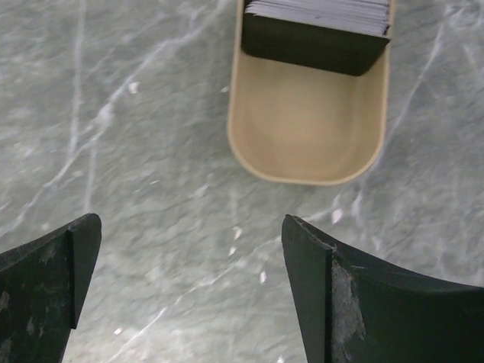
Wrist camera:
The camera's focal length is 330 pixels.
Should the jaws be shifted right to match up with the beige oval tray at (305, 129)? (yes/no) Yes
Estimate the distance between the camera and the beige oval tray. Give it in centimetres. ~25.5 cm
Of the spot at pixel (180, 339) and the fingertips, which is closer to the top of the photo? The fingertips
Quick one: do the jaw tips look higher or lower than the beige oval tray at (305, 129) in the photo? Lower
